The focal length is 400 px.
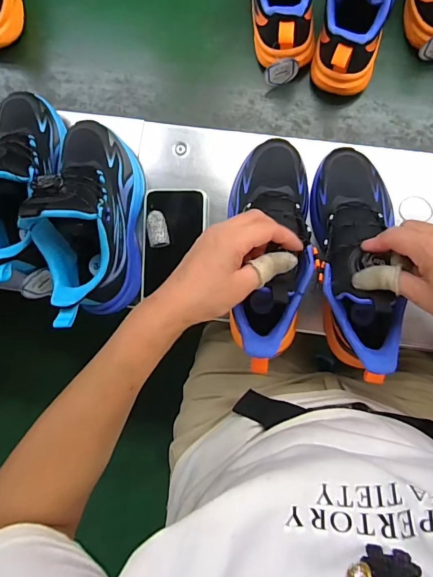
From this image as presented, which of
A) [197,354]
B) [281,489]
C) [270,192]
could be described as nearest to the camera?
[281,489]

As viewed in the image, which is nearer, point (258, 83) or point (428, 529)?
point (428, 529)

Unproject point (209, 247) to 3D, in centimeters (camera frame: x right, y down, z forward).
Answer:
(-0.4, -3.5, 32.1)

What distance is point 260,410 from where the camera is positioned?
439 mm

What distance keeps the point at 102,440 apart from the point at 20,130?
34.5cm

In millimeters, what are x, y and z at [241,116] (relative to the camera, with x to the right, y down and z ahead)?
(34, -234, 507)

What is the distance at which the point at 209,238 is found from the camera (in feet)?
1.076

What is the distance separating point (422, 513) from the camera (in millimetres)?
229

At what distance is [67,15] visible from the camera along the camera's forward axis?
1.805ft

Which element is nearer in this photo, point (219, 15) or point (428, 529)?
point (428, 529)

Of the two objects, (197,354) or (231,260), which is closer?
(231,260)

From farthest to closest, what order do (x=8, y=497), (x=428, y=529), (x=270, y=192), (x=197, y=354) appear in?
1. (x=197, y=354)
2. (x=270, y=192)
3. (x=8, y=497)
4. (x=428, y=529)

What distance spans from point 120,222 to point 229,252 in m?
0.184

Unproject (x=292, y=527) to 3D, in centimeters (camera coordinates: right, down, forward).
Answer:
(4.5, 13.2, 24.6)

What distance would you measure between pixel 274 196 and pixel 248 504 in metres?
0.276

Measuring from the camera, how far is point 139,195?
19.31 inches

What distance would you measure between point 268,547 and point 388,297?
20.7cm

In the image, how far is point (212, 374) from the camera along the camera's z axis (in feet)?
1.736

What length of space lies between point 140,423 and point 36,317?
0.993 m

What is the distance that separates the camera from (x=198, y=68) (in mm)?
517

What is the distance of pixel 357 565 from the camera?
213 millimetres

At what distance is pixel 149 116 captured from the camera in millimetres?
515

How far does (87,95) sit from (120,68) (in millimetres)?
58
